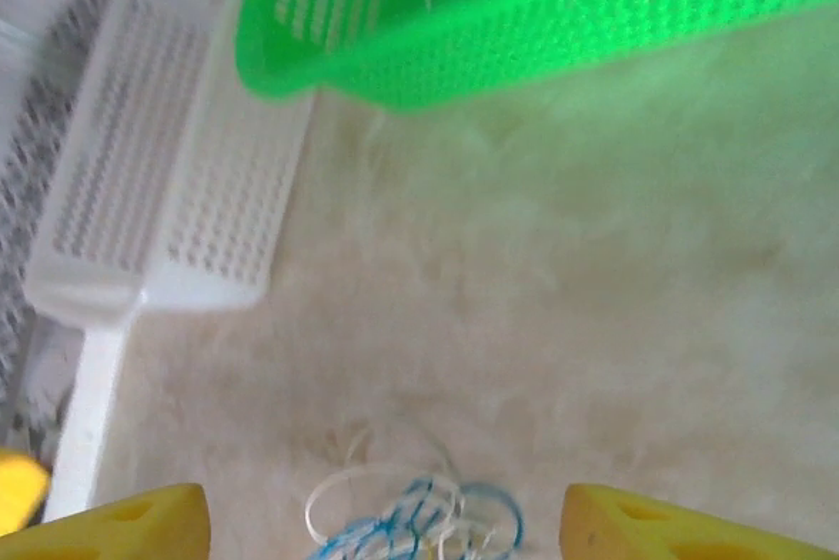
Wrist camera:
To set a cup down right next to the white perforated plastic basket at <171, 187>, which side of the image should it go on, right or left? left
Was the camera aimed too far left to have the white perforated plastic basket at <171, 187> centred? no
